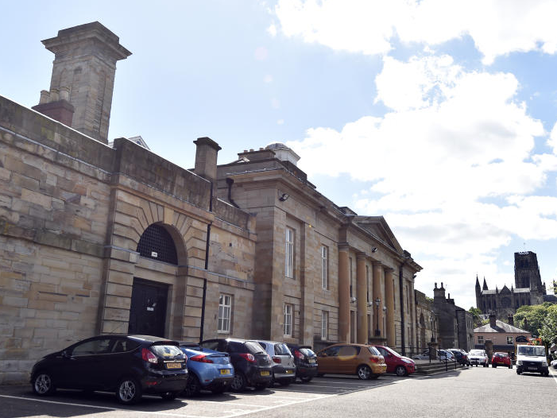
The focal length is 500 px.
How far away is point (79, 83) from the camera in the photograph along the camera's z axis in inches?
909

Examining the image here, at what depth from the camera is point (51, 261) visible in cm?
1264

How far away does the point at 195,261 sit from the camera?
59.2 ft

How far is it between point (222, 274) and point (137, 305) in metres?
4.66

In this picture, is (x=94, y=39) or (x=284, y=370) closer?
(x=284, y=370)

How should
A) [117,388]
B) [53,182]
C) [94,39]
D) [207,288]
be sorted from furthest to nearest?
[94,39] → [207,288] → [53,182] → [117,388]

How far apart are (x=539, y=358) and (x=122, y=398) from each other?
86.5 feet

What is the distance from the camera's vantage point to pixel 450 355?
40278mm

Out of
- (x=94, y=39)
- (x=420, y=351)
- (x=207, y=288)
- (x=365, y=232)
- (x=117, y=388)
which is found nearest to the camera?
(x=117, y=388)

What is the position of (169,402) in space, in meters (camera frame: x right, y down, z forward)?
(-2.27, 4.03, 10.31)

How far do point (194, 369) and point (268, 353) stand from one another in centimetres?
354

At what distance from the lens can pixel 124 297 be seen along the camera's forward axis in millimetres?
14556

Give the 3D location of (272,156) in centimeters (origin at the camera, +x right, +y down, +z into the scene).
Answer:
(-34, -279, 2629)

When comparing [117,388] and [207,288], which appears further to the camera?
[207,288]

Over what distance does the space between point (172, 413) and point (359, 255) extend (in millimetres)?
27257

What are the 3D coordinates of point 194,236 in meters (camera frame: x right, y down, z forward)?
(-3.10, 1.01, 18.22)

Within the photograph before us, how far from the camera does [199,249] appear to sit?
18458 mm

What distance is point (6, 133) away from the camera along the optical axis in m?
11.8

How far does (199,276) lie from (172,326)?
200 centimetres

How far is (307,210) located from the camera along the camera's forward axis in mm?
26893

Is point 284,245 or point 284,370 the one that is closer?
point 284,370

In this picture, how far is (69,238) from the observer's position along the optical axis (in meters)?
13.1

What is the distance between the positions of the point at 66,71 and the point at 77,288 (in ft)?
46.6
